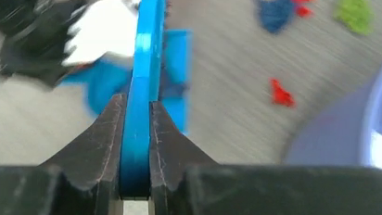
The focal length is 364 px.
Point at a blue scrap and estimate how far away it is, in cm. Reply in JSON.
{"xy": [273, 10], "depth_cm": 50.3}
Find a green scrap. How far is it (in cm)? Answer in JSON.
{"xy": [352, 7], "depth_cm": 49.3}
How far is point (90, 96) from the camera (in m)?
0.43
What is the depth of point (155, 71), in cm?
16.0
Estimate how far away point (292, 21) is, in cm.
51.7
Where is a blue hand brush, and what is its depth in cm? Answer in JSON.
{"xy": [146, 38], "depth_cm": 15.6}
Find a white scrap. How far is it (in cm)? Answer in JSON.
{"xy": [97, 30], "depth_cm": 32.1}
